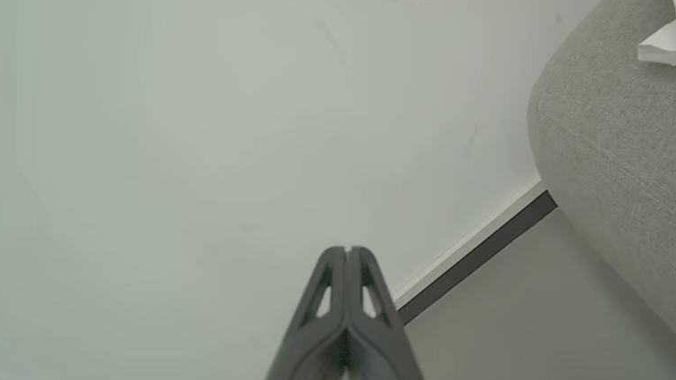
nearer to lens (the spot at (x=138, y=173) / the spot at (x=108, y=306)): The spot at (x=138, y=173).
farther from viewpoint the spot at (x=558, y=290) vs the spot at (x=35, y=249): The spot at (x=35, y=249).
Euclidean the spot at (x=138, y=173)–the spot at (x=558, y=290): 0.677 m.
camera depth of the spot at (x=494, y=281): 0.756 m.
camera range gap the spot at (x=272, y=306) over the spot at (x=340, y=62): 0.189 m.
